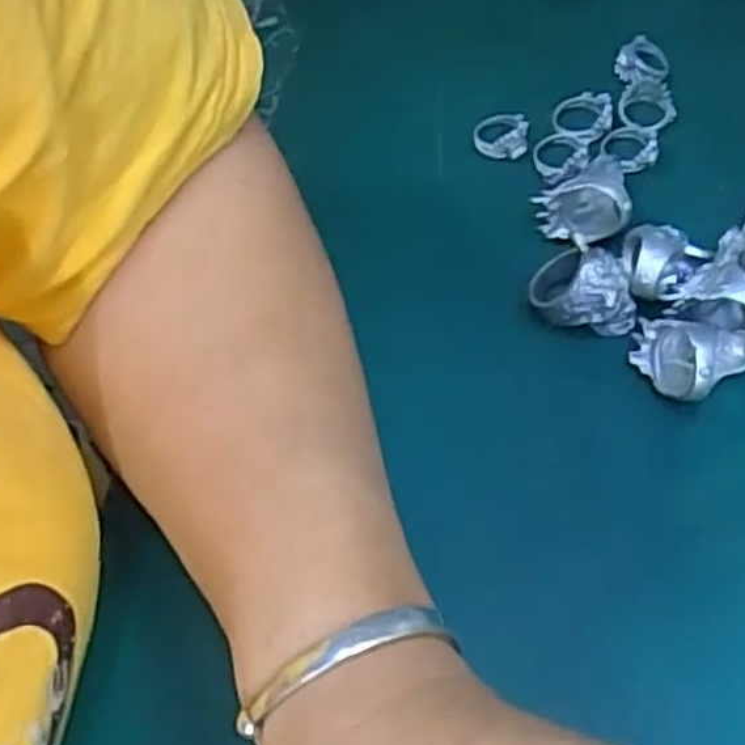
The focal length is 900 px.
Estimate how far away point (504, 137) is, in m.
0.352
